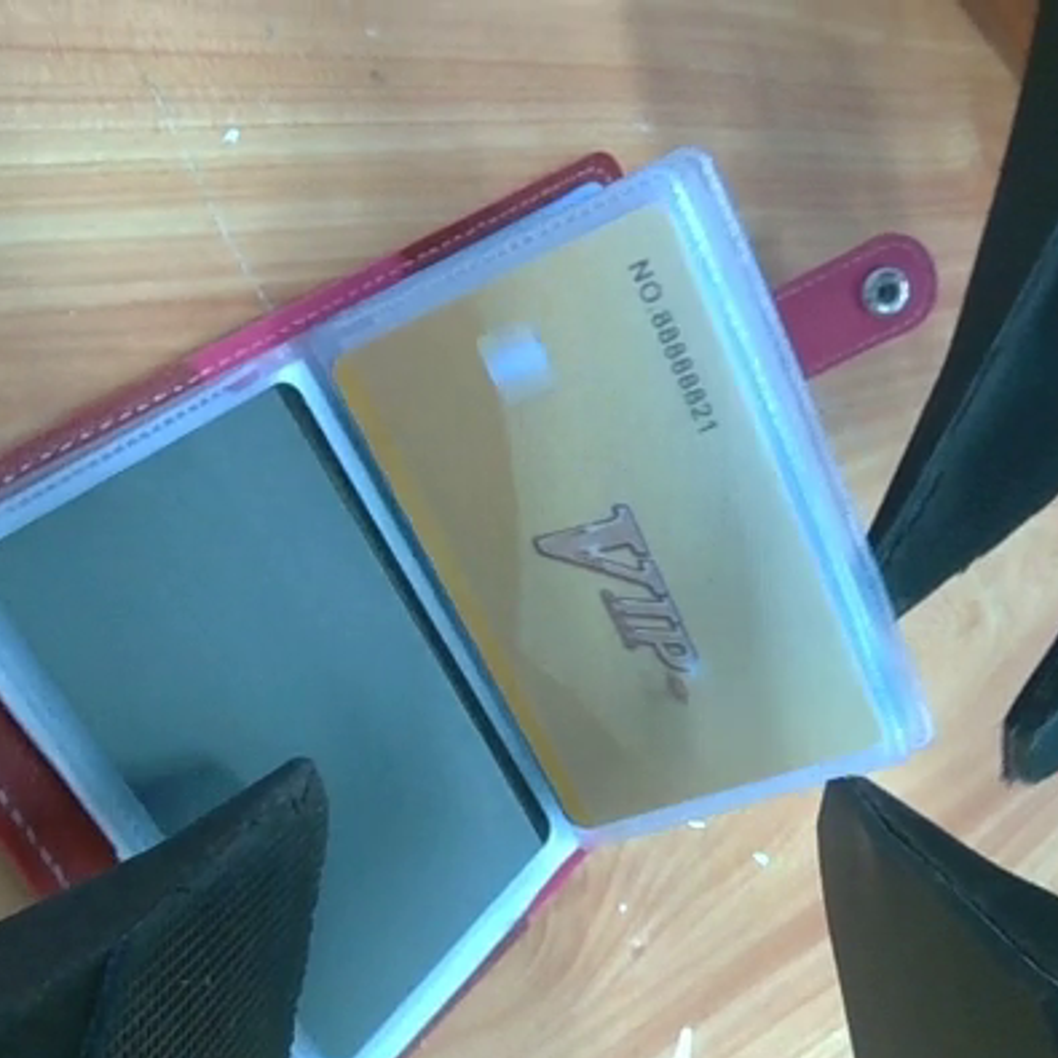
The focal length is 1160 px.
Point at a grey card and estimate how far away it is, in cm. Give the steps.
Pixel: (210, 614)
Endpoints: (123, 469), (456, 941)
Size in pixels = sqrt((456 - 123)^2 + (941 - 469)^2) = 578 px
Physical size ≈ 8.3 cm
Distance = focal length * physical size / size in pixels = 1160 * 8.3 / 578 = 16.7 cm
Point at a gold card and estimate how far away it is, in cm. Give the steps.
Pixel: (550, 403)
Endpoints: (494, 280), (734, 786)
Size in pixels = sqrt((734 - 494)^2 + (786 - 280)^2) = 560 px
Physical size ≈ 8.1 cm
Distance = focal length * physical size / size in pixels = 1160 * 8.1 / 560 = 16.8 cm
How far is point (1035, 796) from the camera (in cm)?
32.3
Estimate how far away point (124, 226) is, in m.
0.161
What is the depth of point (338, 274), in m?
0.183
